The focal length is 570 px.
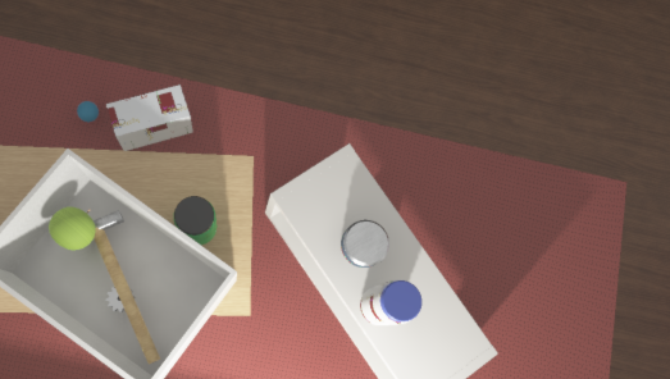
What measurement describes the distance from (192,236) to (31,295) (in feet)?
1.031

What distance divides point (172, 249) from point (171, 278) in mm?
61

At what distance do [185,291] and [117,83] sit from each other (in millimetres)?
476

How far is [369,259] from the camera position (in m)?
1.029

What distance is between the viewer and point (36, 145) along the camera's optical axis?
116.4 centimetres

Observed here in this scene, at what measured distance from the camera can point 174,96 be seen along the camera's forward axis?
1.149m

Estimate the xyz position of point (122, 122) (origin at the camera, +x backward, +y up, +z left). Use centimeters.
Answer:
(-111.6, 13.2, 42.4)

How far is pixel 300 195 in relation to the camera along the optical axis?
1072 millimetres

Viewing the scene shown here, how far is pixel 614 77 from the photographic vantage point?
8.160 feet

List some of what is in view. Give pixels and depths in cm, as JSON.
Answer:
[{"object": "hammer", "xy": [123, 284], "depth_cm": 108.5}, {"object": "jar", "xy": [391, 302], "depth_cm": 90.2}, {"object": "box", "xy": [150, 118], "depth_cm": 112.9}]

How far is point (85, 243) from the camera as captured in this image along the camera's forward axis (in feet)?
3.417

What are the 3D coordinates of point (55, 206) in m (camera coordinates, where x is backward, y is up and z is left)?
(-1.089, -0.034, 0.553)

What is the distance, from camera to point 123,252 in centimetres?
113.9

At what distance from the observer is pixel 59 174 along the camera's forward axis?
1.021 metres
